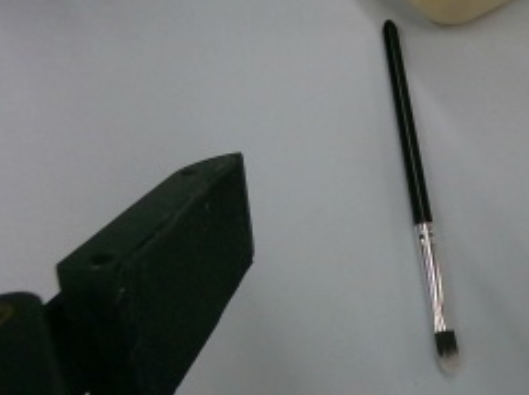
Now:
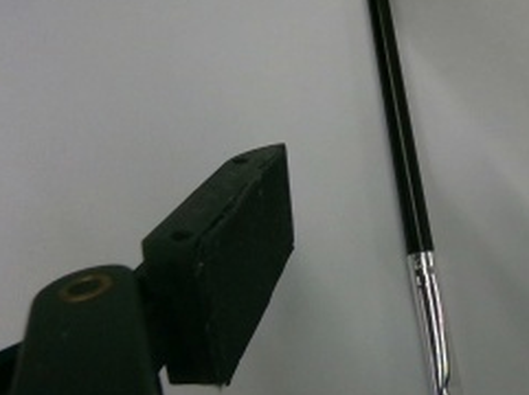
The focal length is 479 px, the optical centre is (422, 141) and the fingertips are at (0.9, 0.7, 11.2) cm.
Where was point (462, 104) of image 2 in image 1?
[455, 123]
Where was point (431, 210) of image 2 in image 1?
[431, 195]
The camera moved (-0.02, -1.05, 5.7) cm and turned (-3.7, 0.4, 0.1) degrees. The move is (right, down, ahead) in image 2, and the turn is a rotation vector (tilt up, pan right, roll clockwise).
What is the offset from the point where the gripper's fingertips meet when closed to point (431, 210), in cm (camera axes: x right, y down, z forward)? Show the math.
In image 1: (431, 195)
Lens distortion: small
Corrected for the turn = (431, 195) rotated by (3.7, -0.4, -0.1) degrees = (428, 164)
Shift in y = 164 − 210 = -46 px
Pixels from centre = 164 − 141 = 23 px
Depth = (focal length × move down − pixels from centre × move ahead) ÷ shift = (479 × (-1.05) − 23 × 5.7) ÷ (-46) = (-502.95 − 131.1) ÷ (-46) = -634.05 ÷ (-46) = 13.8 cm
Right of the camera = (x − centre x) × depth ÷ focal length = (431 − 422) × 13.8 ÷ 479 = 0.3 cm
Down from the camera = (y − centre y) × depth ÷ focal length = (210 − 141) × 13.8 ÷ 479 = 2.0 cm
Offset = (right, down, depth) − fingertips = (0.3, 2.0, 13.8) − (0.9, 0.7, 11.2) = (-0.6, 1.3, 2.6) cm
Between the fingers? no
